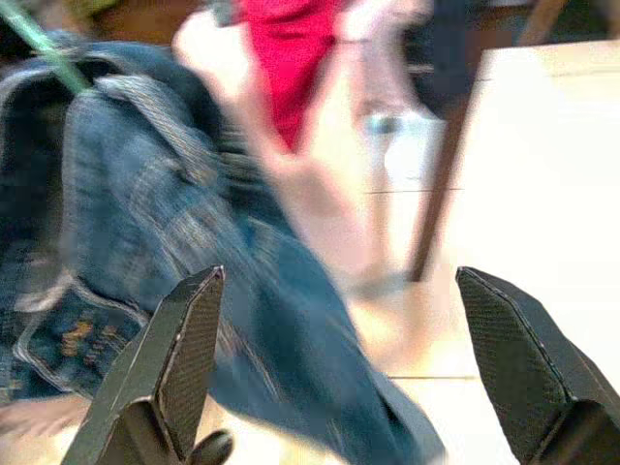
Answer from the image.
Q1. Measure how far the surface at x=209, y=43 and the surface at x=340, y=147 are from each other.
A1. roughly 21.0 centimeters

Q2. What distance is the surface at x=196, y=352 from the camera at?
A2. roughly 8.5 centimeters

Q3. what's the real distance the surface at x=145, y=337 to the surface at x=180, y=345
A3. roughly 1.1 centimeters

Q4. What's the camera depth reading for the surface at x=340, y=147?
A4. roughly 53.7 centimeters

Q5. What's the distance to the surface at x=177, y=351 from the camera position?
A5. roughly 7.5 centimeters

